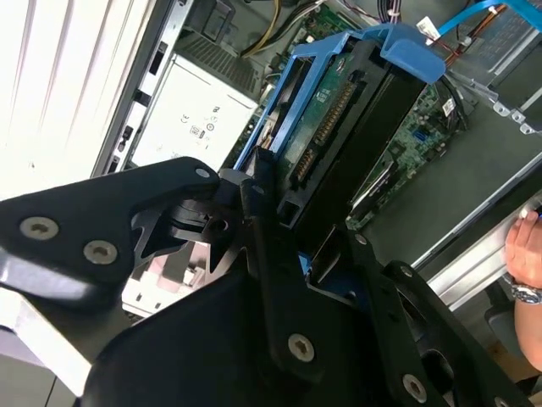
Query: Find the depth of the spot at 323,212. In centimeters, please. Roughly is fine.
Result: 12 cm.
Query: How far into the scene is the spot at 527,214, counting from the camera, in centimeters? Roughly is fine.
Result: It's roughly 50 cm from the lens.
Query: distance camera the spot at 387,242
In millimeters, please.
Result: Depth: 449 mm.
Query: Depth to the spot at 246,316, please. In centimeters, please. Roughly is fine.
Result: I'd estimate 7 cm.
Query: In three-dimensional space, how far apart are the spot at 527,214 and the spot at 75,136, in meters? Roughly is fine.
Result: Just about 0.68 m.
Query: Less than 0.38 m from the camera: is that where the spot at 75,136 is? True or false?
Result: false
